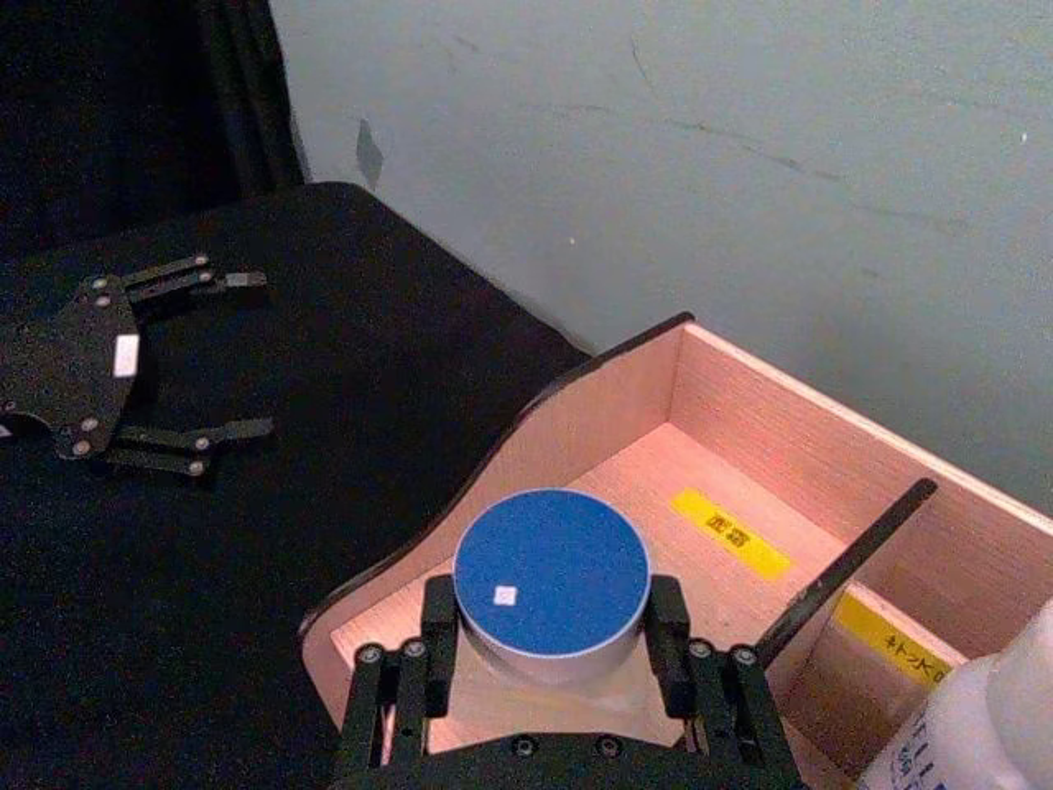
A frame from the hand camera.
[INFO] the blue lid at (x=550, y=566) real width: 4.5 centimetres
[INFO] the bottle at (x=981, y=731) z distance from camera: 11.9 centimetres
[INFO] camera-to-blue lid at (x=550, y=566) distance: 15.0 centimetres
